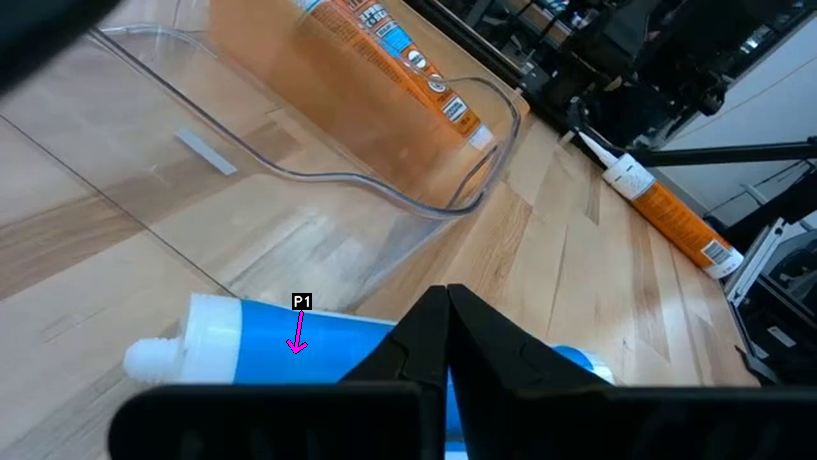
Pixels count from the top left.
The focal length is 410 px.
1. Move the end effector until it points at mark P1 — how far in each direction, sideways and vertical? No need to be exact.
Left: 5cm, down: 4cm
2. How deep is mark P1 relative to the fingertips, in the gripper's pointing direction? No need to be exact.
Around 3cm
